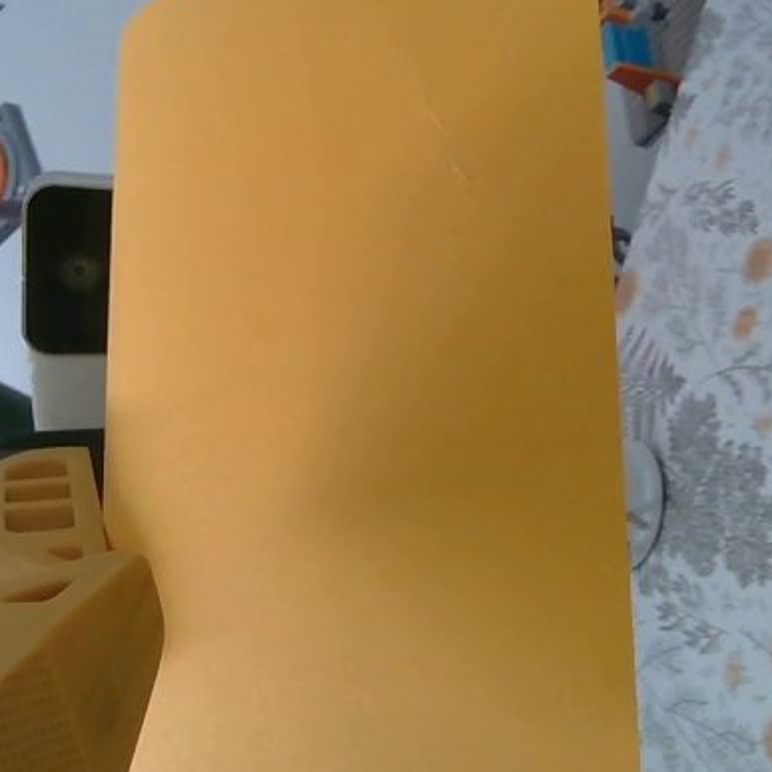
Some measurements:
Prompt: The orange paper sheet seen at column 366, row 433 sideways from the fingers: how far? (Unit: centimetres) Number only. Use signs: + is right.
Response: -1.5

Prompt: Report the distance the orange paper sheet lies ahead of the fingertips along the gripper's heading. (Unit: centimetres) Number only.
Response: 1.8

